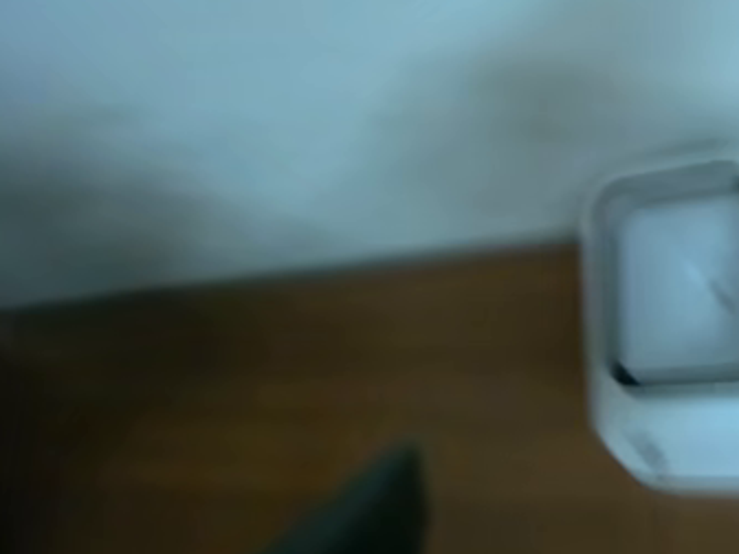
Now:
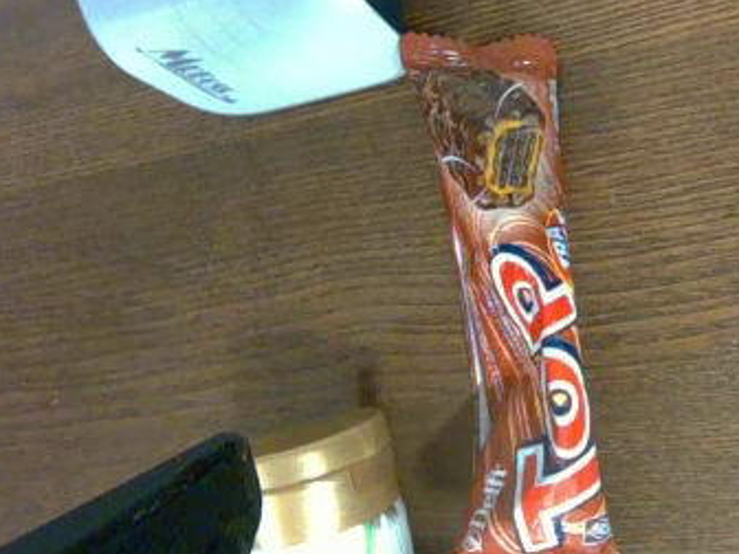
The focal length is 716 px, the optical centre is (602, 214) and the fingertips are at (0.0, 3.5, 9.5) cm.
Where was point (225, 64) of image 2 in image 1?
[681, 458]
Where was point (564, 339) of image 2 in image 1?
out of view
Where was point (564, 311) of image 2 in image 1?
out of view
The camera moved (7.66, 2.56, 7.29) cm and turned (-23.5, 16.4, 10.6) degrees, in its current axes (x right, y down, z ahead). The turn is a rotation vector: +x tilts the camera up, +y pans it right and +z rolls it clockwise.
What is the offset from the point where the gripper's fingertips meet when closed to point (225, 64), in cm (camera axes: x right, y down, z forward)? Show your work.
Same point in image 1: (681, 458)
Lens distortion: small
With the camera's turn undone = (681, 458) rotated by (23.5, -16.4, -10.6) degrees = (489, 157)
Parallax in x = 489 - 225 = 264 px
Pixels from centre = 489 - 602 = -113 px
Depth = (focal length * move right - pixels from centre * move ahead) / parallax = (716 * 7.66 - (-113) * 7.29) / 264 = (5484.56 - (-823.77)) / 264 = 6308.33 / 264 = 23.9 cm
Right of the camera = (x - centre x) * depth / focal length = (225 - 602) * 23.9 / 716 = -12.6 cm
Down from the camera = (y - centre y) * depth / focal length = (64 - 214) * 23.9 / 716 = -5.0 cm
From the fingertips = (right, down, depth) - fingertips = (-12.6, -5.0, 23.9) - (0.0, 3.5, 9.5) = (-12.6, -8.5, 14.4) cm
If I closed now, would that point be between the fingertips? no
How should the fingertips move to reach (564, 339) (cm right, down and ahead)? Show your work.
Same point in image 1: out of view, so can't triangulate
Estimated depth ≈ 21.4 cm
Right of the camera = (x - centre x) * depth / focal length = (564 - 602) * 21.4 / 716 = -1.1 cm
Down from the camera = (y - centre y) * depth / focal length = (339 - 214) * 21.4 / 716 = 3.7 cm
From the fingertips = (right, down, depth) - fingertips = (-1.1, 3.7, 21.4) - (0.0, 3.5, 9.5) = (-1.1, 0.2, 11.9) cm
If I closed now, would that point be between the fingertips? no
